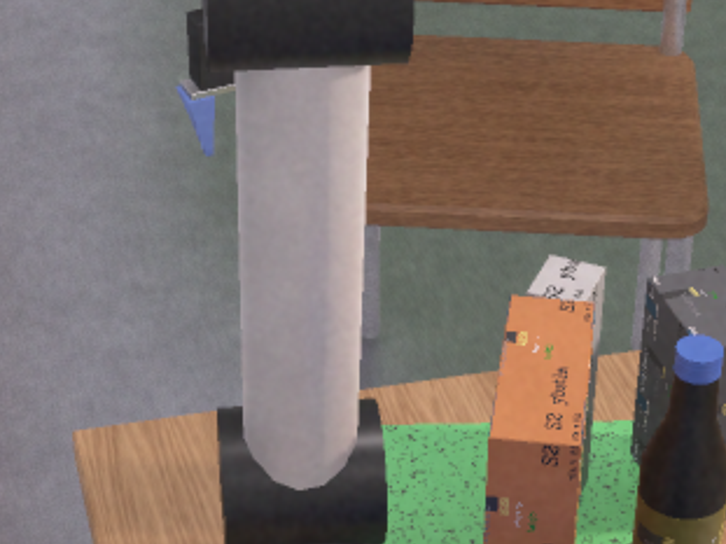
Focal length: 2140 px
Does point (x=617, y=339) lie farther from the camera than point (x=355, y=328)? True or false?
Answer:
true
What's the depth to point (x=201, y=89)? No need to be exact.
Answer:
6 feet
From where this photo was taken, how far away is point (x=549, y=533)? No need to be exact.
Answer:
4 feet
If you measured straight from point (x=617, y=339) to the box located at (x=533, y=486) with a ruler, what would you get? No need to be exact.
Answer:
5 feet
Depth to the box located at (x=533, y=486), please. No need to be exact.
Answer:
4 feet
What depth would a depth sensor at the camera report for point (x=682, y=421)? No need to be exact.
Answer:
4 feet
